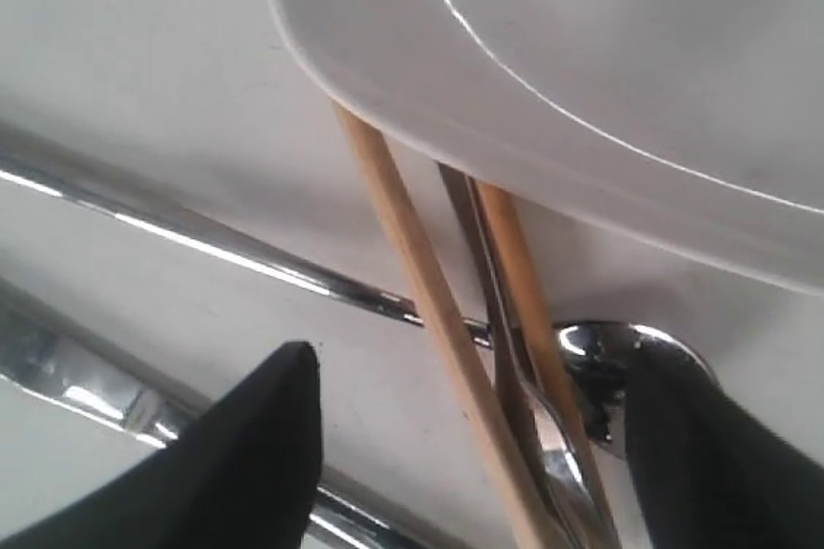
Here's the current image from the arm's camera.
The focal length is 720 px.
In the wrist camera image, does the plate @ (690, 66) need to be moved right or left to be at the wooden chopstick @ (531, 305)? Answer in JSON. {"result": "left"}
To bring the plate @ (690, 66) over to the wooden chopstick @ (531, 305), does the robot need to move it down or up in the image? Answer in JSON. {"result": "down"}
